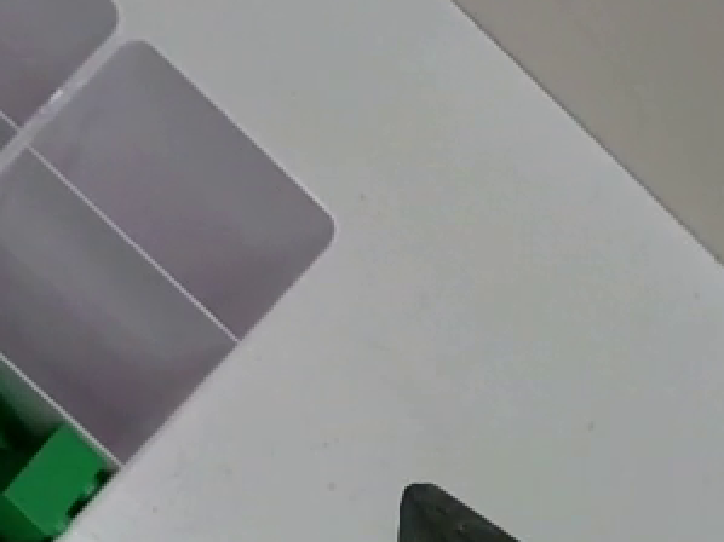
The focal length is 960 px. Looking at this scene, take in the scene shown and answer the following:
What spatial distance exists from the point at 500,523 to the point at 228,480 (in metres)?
0.145

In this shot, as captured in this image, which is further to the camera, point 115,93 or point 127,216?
point 127,216

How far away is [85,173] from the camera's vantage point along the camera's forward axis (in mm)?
364

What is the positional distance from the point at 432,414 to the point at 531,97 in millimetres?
225

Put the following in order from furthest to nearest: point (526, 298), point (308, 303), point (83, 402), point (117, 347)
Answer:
point (526, 298) → point (308, 303) → point (83, 402) → point (117, 347)

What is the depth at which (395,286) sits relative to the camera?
49.9cm

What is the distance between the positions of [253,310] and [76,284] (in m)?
0.065

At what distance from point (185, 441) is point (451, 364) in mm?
155

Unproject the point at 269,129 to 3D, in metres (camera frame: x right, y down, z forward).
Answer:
(-0.048, -0.071, 0.497)

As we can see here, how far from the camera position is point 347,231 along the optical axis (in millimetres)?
498

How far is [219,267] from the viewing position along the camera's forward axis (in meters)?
0.363

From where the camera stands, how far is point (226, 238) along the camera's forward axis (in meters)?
0.350

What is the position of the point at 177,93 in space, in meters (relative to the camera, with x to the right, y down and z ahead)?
(-0.061, -0.058, 0.317)

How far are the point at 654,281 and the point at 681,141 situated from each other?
81 millimetres

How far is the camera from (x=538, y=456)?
0.504 m

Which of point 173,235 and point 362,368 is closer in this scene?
point 173,235

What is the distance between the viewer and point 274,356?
446 mm

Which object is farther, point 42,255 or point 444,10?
point 444,10

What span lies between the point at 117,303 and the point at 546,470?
26.7 cm

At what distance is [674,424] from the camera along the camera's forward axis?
564 millimetres

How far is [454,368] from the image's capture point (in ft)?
1.634

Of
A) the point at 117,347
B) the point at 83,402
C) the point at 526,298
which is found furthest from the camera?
the point at 526,298

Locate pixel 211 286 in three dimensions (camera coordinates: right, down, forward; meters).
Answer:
(-0.059, 0.006, 0.372)
